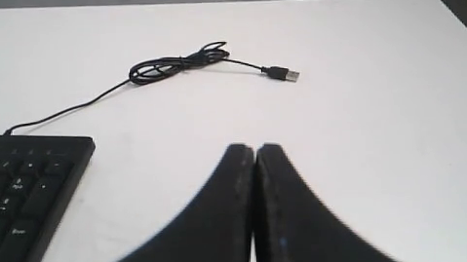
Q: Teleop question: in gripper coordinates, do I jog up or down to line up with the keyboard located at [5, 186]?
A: Down.
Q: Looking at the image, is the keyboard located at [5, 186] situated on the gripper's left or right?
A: Left.
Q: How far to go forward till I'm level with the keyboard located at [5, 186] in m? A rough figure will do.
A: 0.20 metres.
